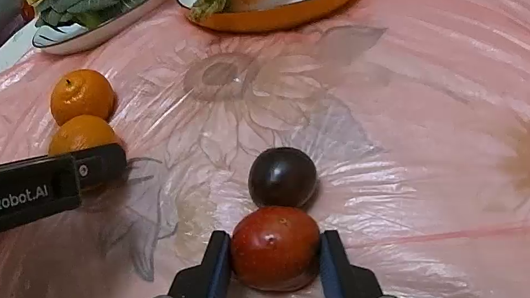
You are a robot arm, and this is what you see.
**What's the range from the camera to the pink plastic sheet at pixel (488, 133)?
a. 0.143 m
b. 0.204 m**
a

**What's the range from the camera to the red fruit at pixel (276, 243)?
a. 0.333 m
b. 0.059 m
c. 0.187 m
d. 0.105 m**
d

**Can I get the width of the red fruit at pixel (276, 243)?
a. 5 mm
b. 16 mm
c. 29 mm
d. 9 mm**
c

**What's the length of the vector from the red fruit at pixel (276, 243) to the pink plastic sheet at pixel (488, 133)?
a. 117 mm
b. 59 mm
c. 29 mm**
a

